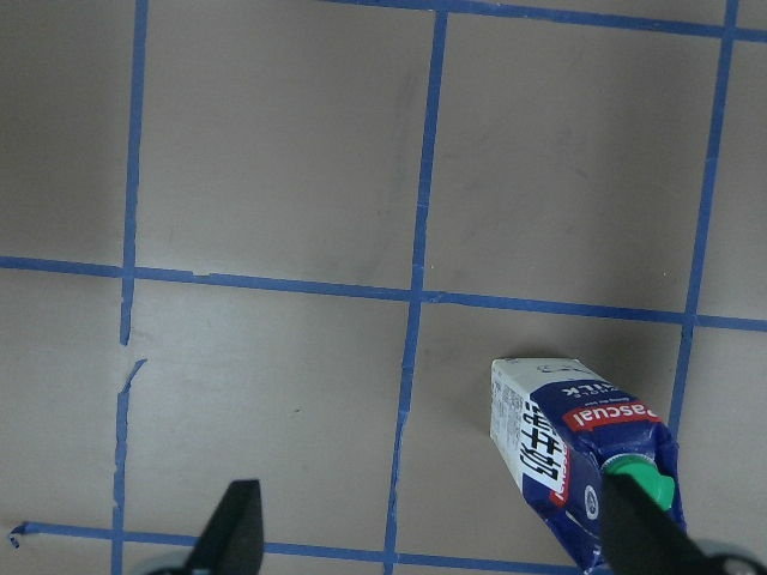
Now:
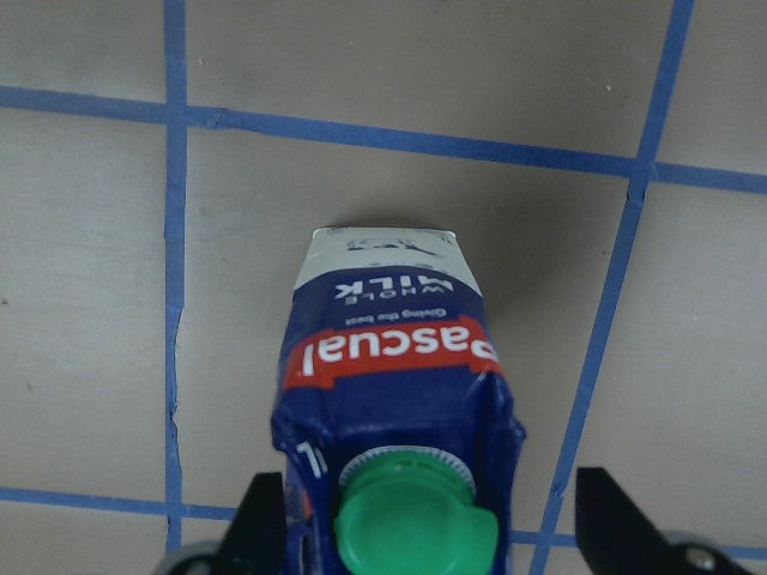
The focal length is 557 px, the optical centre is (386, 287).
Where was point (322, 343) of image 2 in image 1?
[581, 413]
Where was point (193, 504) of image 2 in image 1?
[402, 553]
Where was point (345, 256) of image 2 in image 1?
[546, 375]
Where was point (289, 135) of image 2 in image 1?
[480, 306]
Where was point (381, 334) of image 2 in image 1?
[606, 409]
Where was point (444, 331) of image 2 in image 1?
[632, 406]
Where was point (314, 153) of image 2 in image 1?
[494, 315]
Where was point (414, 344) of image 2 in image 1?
[621, 412]
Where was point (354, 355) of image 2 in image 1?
[597, 417]
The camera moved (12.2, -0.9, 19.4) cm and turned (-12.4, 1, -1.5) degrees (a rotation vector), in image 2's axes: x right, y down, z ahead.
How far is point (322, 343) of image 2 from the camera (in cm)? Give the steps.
In image 1: (581, 413)
Lens distortion: small
With the camera's turn undone = (581, 413) rotated by (12.4, -1, 1.5) degrees = (564, 295)
Parallax in x = 564 - 322 = 242 px
Pixels from centre = 564 - 386 = 178 px
Depth = (focal length * move right - pixels from centre * move ahead) / parallax = (557 * 12.2 - 178 * 19.4) / 242 = (6795.4 - 3453.2) / 242 = 3342.2 / 242 = 13.8 cm
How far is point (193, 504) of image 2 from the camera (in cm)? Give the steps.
In image 1: (402, 553)
Lens distortion: small
With the camera's turn undone = (402, 553) rotated by (12.4, -1, 1.5) degrees = (386, 417)
Parallax in x = 386 - 193 = 193 px
Pixels from centre = 386 - 386 = 0 px
Depth = (focal length * move right - pixels from centre * move ahead) / parallax = (557 * 12.2 - 0 * 19.4) / 193 = (6795.4 - 0) / 193 = 6795.4 / 193 = 35.2 cm
